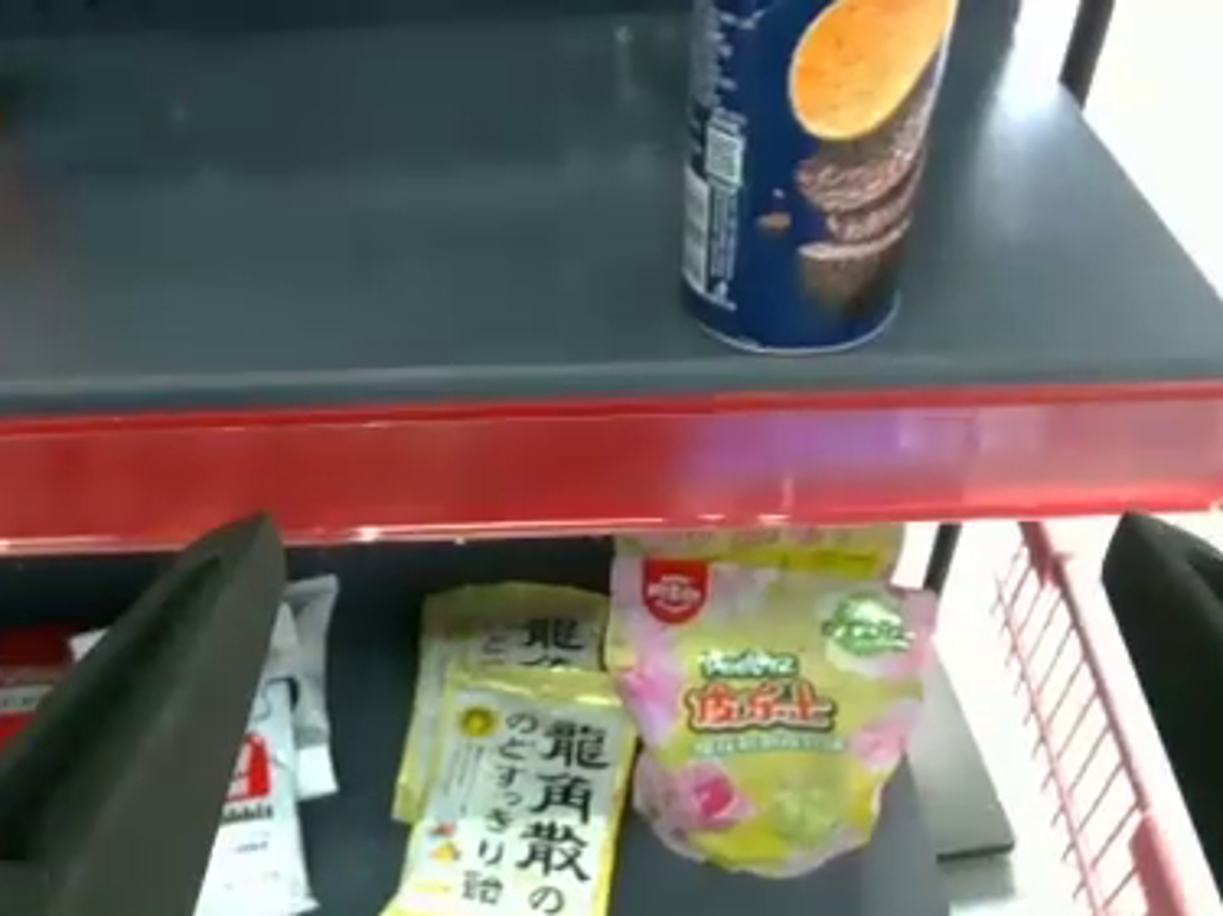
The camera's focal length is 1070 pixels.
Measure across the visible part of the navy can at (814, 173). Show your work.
True size ≈ 6.1 cm
Edges: (686, 167), (920, 179)
Size in pixels = √((920 − 686)² + (179 − 167)²) = 234 px
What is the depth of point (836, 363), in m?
0.303
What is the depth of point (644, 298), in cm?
33.0
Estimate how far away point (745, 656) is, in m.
0.567
